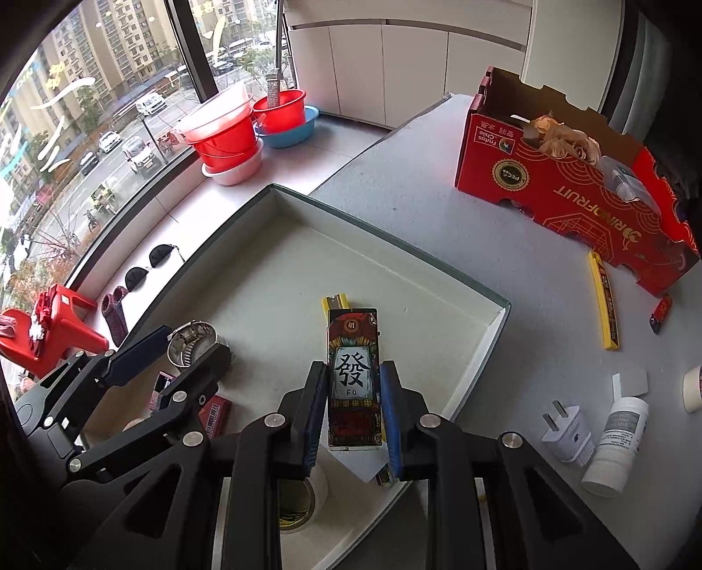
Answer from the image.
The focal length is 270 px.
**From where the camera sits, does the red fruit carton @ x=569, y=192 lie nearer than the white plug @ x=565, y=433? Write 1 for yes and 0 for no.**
0

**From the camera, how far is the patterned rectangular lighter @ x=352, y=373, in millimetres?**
That's 116 millimetres.

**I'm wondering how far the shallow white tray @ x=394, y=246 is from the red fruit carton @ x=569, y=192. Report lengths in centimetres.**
Close to 17.0 centimetres.

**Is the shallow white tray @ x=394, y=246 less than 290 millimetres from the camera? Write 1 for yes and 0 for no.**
1

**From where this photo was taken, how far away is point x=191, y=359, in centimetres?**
It's about 15.8 centimetres away.

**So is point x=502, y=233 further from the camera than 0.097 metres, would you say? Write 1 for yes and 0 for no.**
1

